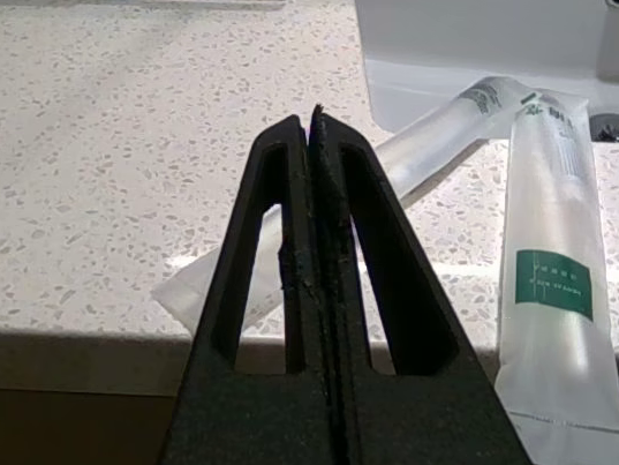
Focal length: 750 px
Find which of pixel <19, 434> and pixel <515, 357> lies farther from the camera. Pixel <19, 434>
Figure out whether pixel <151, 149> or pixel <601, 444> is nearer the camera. Pixel <601, 444>
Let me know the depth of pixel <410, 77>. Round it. 65cm
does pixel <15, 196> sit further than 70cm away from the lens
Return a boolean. False
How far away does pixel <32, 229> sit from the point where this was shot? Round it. 31cm
